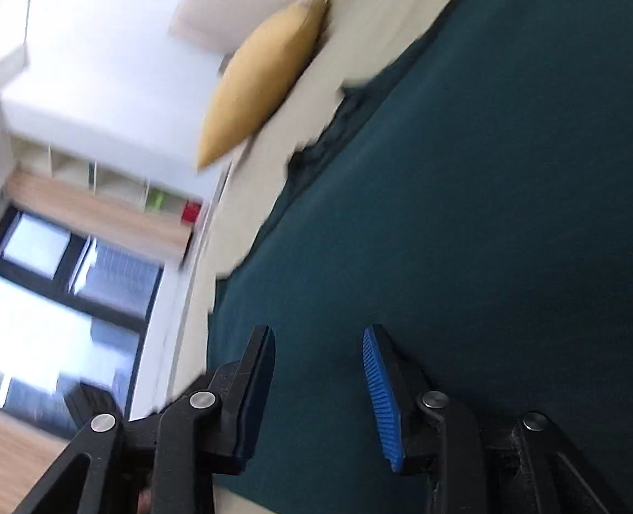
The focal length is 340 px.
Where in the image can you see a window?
[38,292]

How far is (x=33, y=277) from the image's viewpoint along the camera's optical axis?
206.3 cm

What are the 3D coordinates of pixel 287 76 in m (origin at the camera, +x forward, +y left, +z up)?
(0.524, 0.051, 0.312)

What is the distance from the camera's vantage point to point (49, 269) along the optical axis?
7.100ft

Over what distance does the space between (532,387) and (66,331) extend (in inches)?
117.29

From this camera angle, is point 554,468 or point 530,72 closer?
point 554,468

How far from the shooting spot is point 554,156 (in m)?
0.084

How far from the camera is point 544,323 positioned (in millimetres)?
80

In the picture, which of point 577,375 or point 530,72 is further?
point 530,72

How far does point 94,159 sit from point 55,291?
1.152 meters

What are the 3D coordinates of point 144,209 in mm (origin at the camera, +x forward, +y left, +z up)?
(2427, 1371, 376)

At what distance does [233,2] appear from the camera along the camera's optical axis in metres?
1.221

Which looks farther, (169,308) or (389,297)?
(169,308)

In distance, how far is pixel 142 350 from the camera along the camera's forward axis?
236.3 centimetres

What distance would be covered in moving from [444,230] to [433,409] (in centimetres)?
7.0

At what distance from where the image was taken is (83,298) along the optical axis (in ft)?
7.477

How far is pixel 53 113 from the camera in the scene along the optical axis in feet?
4.990

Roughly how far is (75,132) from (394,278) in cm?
236.5
